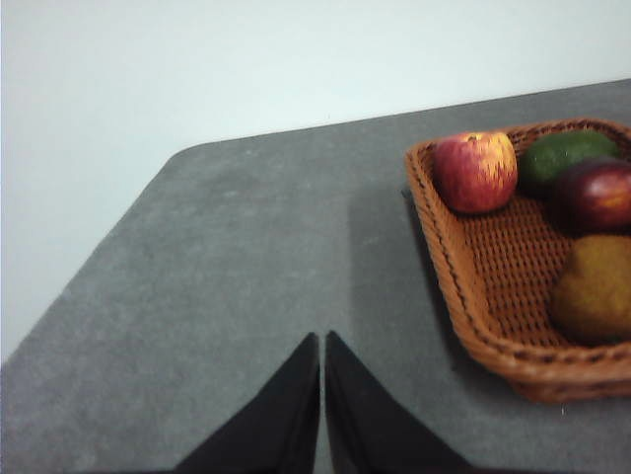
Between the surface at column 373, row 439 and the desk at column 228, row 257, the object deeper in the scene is the desk at column 228, row 257.
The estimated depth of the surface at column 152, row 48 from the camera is 67.4 centimetres.
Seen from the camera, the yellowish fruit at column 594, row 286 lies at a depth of 25.2 centimetres.
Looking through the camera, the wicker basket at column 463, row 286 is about 25.5 centimetres away.
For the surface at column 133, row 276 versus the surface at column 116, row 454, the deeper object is the surface at column 133, row 276.
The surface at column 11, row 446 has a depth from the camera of 28.5 centimetres.
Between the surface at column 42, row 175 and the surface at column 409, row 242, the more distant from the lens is the surface at column 42, row 175.
